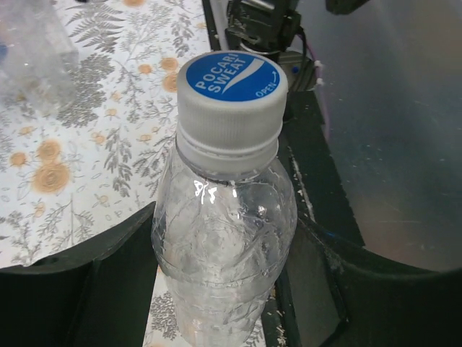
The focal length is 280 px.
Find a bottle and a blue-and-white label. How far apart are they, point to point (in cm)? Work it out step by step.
Bottle: at (224, 225), depth ≈ 9.5 cm
Blue-and-white label: at (236, 76), depth ≈ 7.4 cm
Difference in the image plane ≈ 4.3 cm
Depth difference = 9.5 - 7.4 = 2.1 cm
Total distance = √(difference in the image plane² + depth difference²) = √(4.3² + 2.1²) = 4.8 cm
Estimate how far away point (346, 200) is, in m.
0.368
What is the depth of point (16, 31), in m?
0.307
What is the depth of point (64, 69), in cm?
41.9
